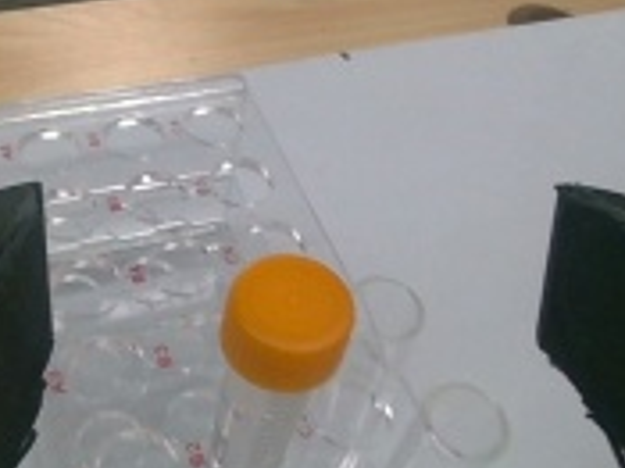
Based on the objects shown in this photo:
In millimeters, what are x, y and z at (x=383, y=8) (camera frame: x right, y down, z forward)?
(40, -129, 452)

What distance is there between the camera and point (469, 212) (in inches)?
12.67

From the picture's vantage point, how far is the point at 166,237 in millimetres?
194

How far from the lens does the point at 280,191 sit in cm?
21.2

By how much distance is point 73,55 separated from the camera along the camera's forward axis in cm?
38.0

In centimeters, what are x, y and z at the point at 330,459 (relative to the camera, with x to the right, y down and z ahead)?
(0.3, 4.7, 16.4)

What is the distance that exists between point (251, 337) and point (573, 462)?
0.172 metres

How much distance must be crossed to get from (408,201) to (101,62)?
0.172 m

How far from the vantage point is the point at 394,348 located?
0.152 m

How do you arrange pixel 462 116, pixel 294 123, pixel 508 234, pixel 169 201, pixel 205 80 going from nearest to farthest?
pixel 169 201, pixel 205 80, pixel 508 234, pixel 294 123, pixel 462 116

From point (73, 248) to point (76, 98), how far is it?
56 millimetres

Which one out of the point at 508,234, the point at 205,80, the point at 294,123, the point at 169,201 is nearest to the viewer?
the point at 169,201

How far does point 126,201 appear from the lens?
0.199m

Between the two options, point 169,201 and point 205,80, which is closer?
point 169,201

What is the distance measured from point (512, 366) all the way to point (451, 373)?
0.075ft

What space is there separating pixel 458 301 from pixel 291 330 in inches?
7.01

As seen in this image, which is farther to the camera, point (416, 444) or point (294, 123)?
point (294, 123)

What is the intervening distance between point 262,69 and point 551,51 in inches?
6.06

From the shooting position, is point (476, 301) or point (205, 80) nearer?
point (205, 80)

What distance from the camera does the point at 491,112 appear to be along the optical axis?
368 mm

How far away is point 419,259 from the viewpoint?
30.0 centimetres

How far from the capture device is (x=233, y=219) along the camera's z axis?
0.203 m

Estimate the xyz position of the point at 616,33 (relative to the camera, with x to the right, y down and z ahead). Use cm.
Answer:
(15.9, -10.6, 43.2)
